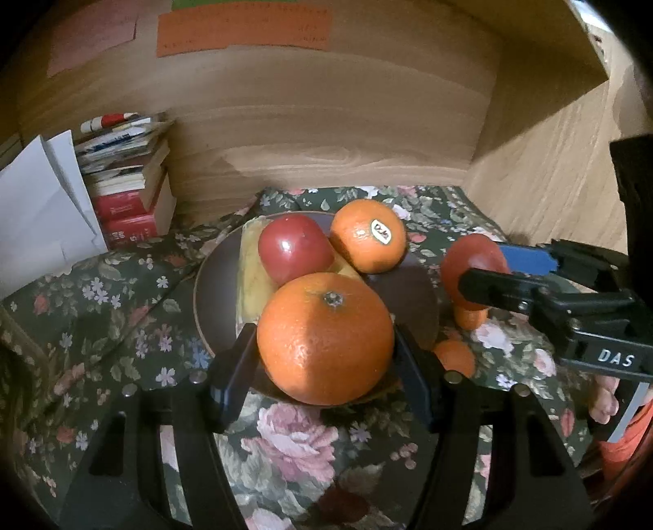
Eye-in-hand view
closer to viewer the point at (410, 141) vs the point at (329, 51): The point at (329, 51).
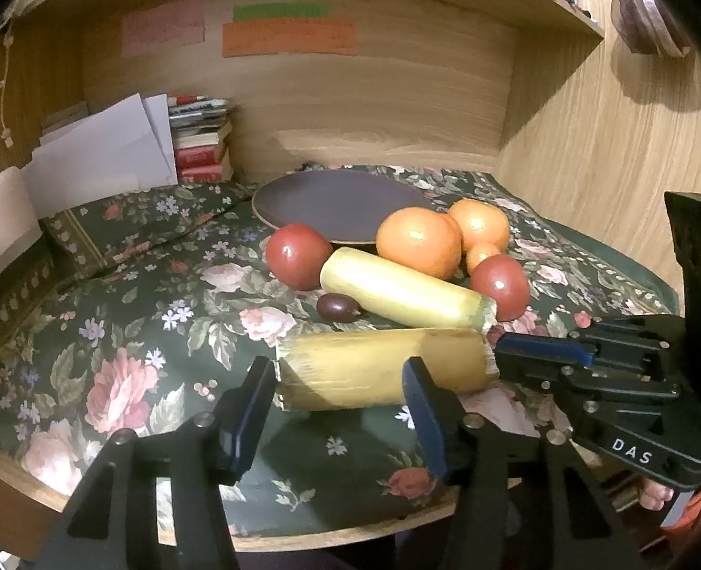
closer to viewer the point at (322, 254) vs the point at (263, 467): The point at (263, 467).
